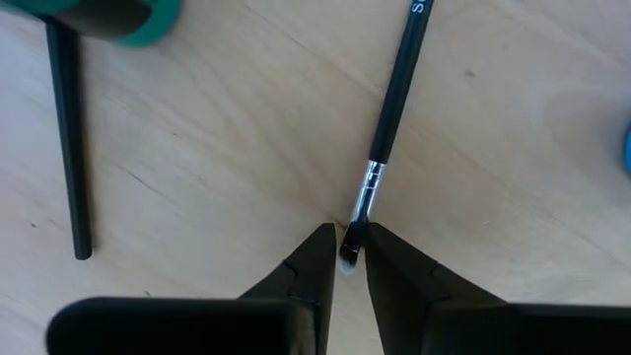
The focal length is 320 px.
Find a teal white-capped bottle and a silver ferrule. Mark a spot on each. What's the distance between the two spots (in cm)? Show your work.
Teal white-capped bottle: at (132, 23), depth ≈ 7.8 cm
Silver ferrule: at (376, 168), depth ≈ 8.9 cm
Difference across the image ≈ 7.1 cm
Depth difference = 8.9 - 7.8 = 1.1 cm
Distance = sqrt(difference across the image^2 + depth difference^2) = sqrt(7.1^2 + 1.1^2) = 7.2 cm
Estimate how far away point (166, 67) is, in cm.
8.4
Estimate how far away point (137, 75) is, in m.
0.085
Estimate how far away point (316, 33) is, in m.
0.081
